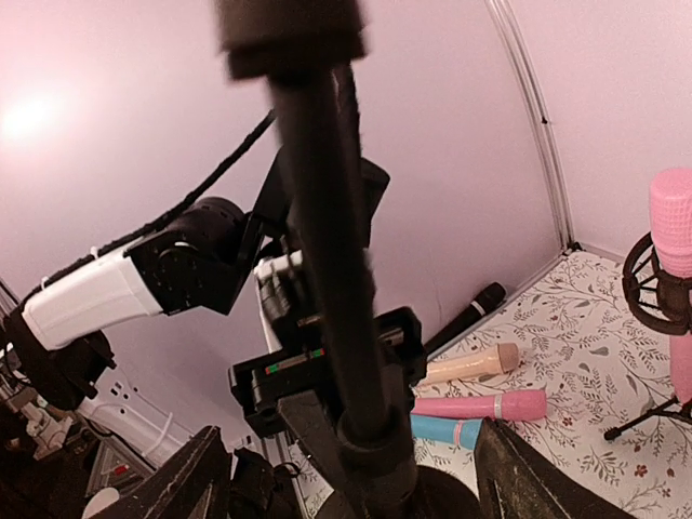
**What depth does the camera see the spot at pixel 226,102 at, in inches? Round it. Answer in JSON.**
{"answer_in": 19}

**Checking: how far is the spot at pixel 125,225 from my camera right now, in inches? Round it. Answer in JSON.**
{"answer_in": 19}

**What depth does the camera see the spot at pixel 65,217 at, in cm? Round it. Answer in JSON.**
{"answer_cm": 45}

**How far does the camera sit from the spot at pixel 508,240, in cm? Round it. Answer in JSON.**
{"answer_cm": 71}

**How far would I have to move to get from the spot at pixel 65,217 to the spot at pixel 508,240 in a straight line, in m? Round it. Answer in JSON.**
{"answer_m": 0.81}

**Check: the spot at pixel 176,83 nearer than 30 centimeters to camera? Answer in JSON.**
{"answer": false}

